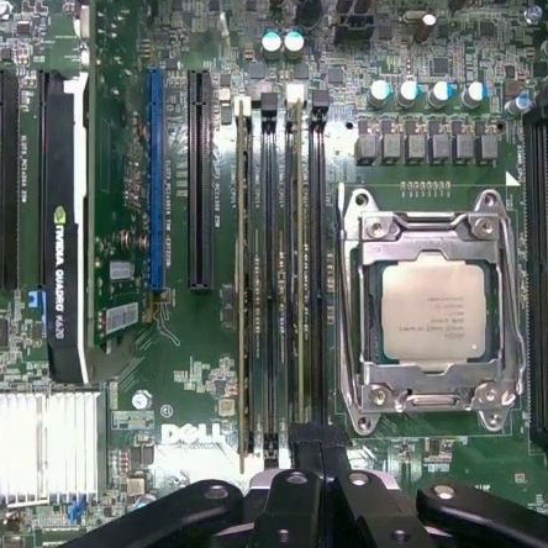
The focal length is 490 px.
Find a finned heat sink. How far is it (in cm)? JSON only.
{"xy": [43, 443], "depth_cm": 19.1}
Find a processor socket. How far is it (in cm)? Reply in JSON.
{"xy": [427, 311], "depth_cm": 20.1}
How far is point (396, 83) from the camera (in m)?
0.210
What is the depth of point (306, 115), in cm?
20.5
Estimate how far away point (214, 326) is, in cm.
20.5
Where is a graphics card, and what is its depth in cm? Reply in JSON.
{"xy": [61, 203], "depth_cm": 13.6}
